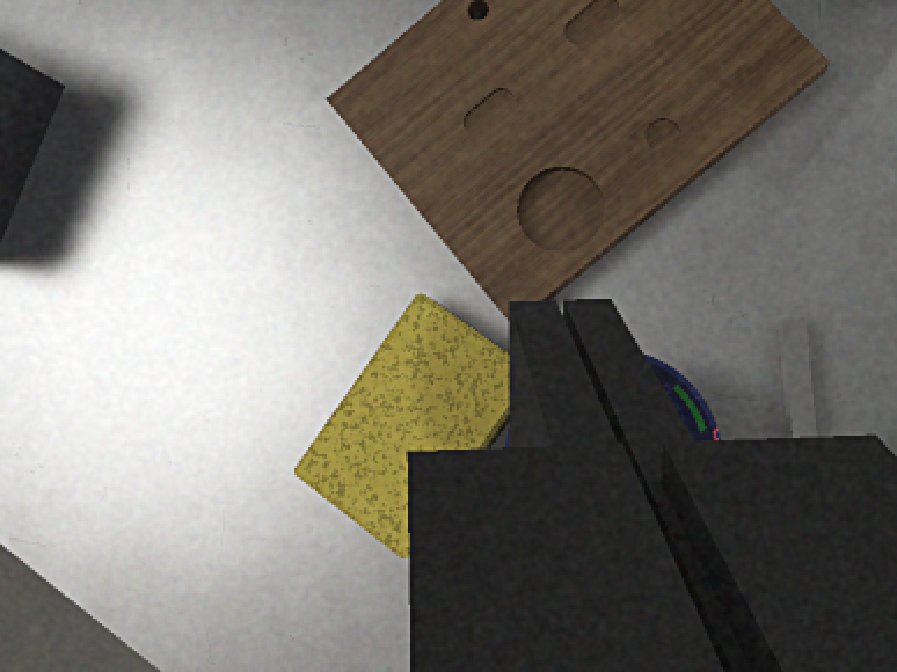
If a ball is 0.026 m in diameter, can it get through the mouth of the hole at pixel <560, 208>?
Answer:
Yes
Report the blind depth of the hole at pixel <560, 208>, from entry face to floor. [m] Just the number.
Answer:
0.009
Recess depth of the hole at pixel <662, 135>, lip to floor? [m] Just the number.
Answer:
0.004
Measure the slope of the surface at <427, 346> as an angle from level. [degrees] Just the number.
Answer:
0
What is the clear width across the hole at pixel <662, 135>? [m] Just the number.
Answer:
0.016
